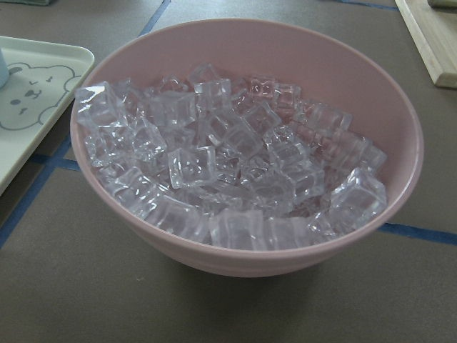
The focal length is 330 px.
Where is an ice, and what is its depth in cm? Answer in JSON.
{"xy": [193, 166], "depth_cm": 20.3}
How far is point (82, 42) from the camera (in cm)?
40.5
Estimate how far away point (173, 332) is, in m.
0.204
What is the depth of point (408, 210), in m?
0.270
